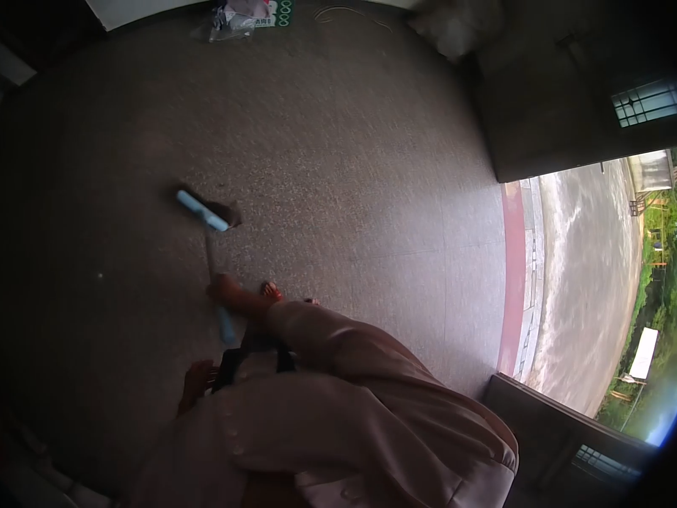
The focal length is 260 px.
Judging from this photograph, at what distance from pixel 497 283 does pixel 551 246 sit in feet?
3.468

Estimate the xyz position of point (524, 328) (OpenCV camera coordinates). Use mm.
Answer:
(1671, 682, 1826)

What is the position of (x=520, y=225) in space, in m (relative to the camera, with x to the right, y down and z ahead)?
(1.453, -0.203, 1.692)

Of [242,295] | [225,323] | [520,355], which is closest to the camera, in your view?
[225,323]

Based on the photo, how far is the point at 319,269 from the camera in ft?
4.287

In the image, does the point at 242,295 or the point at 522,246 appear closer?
the point at 242,295

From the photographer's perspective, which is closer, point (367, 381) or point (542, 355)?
point (367, 381)

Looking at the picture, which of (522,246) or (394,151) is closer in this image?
(394,151)

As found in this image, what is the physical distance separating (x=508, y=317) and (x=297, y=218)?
177.7 cm

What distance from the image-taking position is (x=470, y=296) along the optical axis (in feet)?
5.191

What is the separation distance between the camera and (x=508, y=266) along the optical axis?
1677 mm

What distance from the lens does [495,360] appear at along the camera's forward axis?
1726 millimetres

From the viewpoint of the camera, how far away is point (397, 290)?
1.423m

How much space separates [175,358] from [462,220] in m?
1.902

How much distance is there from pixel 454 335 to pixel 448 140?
1.273m

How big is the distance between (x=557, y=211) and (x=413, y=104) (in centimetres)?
200.0

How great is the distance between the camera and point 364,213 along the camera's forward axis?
1.360 metres

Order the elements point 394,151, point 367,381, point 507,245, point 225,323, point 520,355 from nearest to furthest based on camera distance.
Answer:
point 367,381
point 225,323
point 394,151
point 507,245
point 520,355

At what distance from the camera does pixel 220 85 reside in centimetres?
115.4

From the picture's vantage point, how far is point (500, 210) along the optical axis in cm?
162.1

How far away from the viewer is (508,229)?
1.663 m

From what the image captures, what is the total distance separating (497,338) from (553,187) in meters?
1.712

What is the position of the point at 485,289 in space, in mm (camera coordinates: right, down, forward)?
(1032, 258, 1609)
